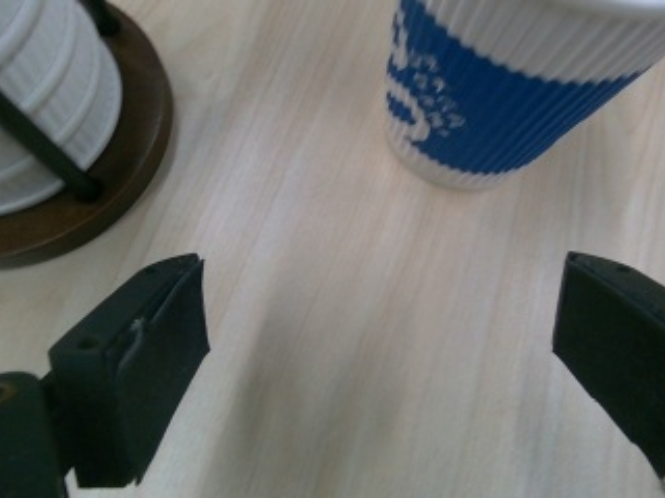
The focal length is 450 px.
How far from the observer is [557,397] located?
5.56 inches

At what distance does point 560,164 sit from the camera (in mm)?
170

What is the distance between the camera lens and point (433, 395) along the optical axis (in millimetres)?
139

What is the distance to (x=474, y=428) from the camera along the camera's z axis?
13.6 centimetres

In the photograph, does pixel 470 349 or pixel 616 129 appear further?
pixel 616 129

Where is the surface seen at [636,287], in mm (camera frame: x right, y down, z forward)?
(52, 7, 76)

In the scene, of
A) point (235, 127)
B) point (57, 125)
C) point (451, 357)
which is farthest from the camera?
point (235, 127)

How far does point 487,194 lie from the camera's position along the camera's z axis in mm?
164

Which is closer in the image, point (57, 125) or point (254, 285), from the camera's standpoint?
point (57, 125)

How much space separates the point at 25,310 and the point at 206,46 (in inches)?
4.48

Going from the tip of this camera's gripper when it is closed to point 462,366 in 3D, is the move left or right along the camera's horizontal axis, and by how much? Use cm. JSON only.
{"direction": "right", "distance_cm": 3.0}

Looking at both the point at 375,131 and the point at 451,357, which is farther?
the point at 375,131

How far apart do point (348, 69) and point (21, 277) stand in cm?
13.5

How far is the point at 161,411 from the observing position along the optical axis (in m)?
0.076

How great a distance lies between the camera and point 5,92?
103 millimetres

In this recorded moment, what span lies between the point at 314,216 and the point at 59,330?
8.7 cm

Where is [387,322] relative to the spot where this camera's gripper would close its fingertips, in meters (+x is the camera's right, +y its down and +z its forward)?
(0.007, 0.016, 0.032)

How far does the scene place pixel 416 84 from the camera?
0.127 metres

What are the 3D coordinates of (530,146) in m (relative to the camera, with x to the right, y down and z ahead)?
(0.058, -0.030, 0.131)

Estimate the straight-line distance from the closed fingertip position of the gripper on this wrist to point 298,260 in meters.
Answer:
0.043

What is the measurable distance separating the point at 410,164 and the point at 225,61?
0.082 m

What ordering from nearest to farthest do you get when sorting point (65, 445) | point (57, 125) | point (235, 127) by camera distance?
point (65, 445), point (57, 125), point (235, 127)

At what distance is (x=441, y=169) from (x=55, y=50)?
11.6cm

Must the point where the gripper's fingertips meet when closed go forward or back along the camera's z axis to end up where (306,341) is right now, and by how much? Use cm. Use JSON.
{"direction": "forward", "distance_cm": 2.8}

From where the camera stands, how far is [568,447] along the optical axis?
136 millimetres

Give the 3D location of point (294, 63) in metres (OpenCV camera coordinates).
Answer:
(-0.015, -0.073, 0.176)

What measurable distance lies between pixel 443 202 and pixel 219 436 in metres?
0.106
